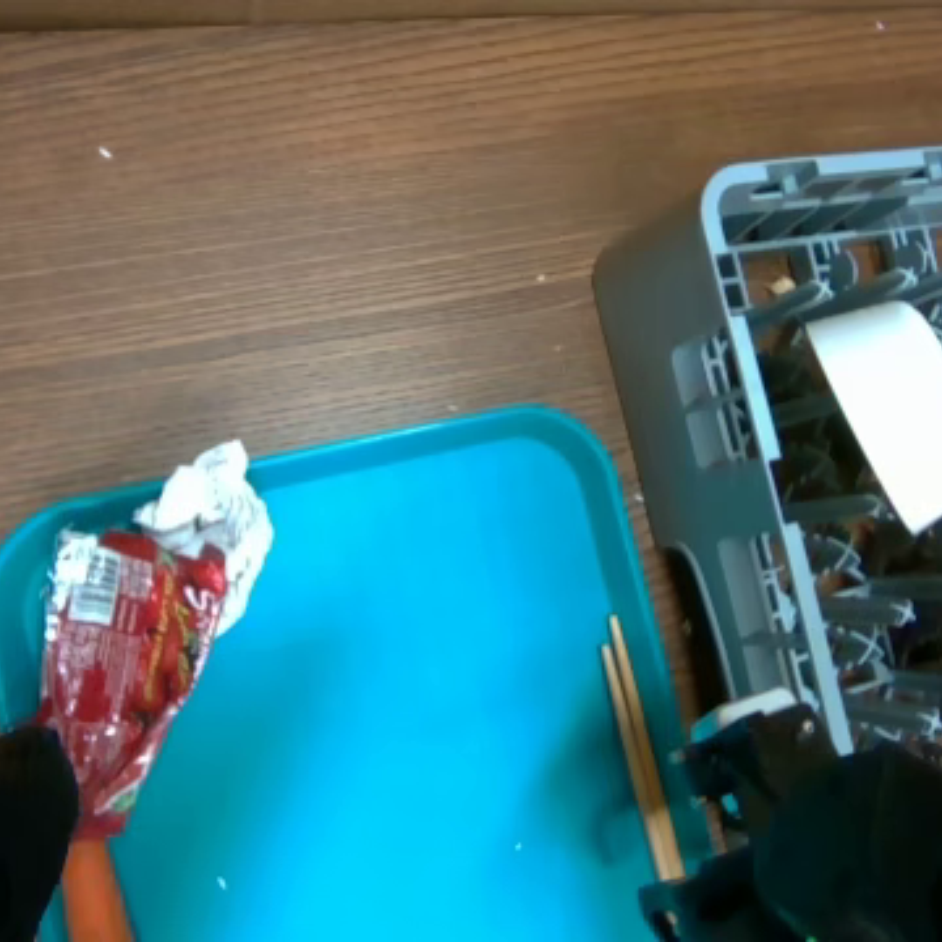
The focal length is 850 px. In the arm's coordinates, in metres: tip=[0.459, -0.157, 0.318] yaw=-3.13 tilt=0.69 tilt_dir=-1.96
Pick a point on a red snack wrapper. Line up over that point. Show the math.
Red snack wrapper: pixel (137, 600)
Where the gripper would land: (262, 650)
Error right in the picture ≈ -0.054 m
Error up in the picture ≈ 0.021 m
Picture right, in the arm's axes = (cos(yaw), sin(yaw)) = (cos(-3.13), sin(-3.13)) = (-1.000, -0.012)
Picture up, in the arm's axes = (-sin(yaw), cos(yaw)) = (0.012, -1.000)
Move = error right · picture right + error up · picture up = -0.054 · (-1.000, -0.012) + 0.021 · (0.012, -1.000) = (0.054, -0.020) m
New position = tip + move = (0.459, -0.157) + (0.054, -0.020) = (0.513, -0.177) m
Length of the move = √(0.054² + (-0.020)²) = 0.058 m
Lined up to begin with (within 0.02 m)? 0.058 ≥ 0.02, so no
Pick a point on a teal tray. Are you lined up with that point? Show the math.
Teal tray: pixel (385, 799)
Where the gripper would land: (262, 650)
Error right in the picture ≈ 0.061 m
Error up in the picture ≈ -0.070 m
Picture right, in the arm's axes = (cos(yaw), sin(yaw)) = (cos(-3.13), sin(-3.13)) = (-1.000, -0.012)
Picture up, in the arm's axes = (-sin(yaw), cos(yaw)) = (0.012, -1.000)
Move = error right · picture right + error up · picture up = 0.061 · (-1.000, -0.012) + (-0.070) · (0.012, -1.000) = (-0.062, 0.069) m
New position = tip + move = (0.459, -0.157) + (-0.062, 0.069) = (0.397, -0.088) m
Length of the move = √((-0.062)² + 0.069²) = 0.093 m
Lined up (within 0.02 m)? 0.093 ≥ 0.02, so no
